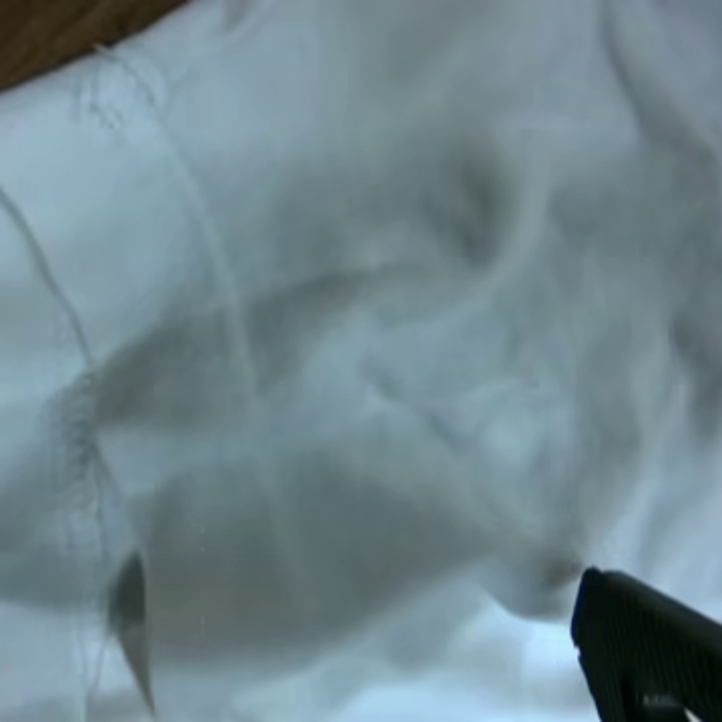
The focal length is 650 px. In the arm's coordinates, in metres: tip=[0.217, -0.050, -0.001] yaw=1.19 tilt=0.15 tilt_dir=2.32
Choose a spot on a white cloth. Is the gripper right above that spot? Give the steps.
White cloth: at (351, 428)
Where the gripper would land: (271, 544)
Offset right in the picture ~ 0.013 m
Offset up in the picture ~ 0.019 m
Picture right, in the arm's axes = (cos(yaw), sin(yaw)) = (cos(1.19), sin(1.19)) = (0.372, 0.928)
Picture up, in the arm's axes = (-sin(yaw), cos(yaw)) = (-0.928, 0.372)
Move = offset right * picture right + offset up * picture up = 0.013 * (0.372, 0.928) + 0.019 * (-0.928, 0.372) = (-0.013, 0.019) m
New position = tip + move = (0.217, -0.050) + (-0.013, 0.019) = (0.204, -0.031) m
Distance to move = sqrt((-0.013)**2 + 0.019**2) = 0.023 m
Lined up (within 0.02 m)? 0.023 >= 0.02, so no
